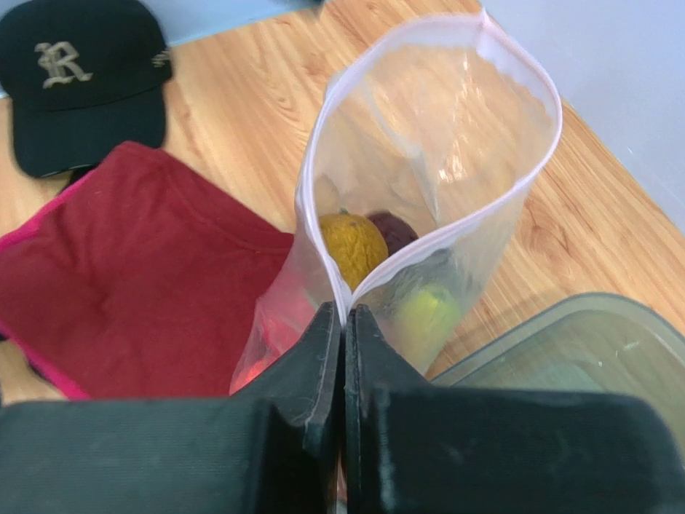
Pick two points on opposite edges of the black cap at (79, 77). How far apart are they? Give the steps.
Actual span: about 18.1 cm
Endpoints: (9, 96), (169, 53)
Span in pixels = sqrt((169 - 9)^2 + (96 - 53)^2) = 166 px
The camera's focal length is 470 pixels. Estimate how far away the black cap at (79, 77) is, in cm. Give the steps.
Depth = focal length * actual span / span in pixels = 470 * 18.1 / 166 = 51.2 cm
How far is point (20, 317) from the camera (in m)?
0.394
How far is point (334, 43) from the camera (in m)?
0.623
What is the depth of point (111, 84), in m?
0.522
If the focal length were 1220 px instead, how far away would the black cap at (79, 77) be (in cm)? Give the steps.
Depth = focal length * actual span / span in pixels = 1220 * 18.1 / 166 = 133.0 cm
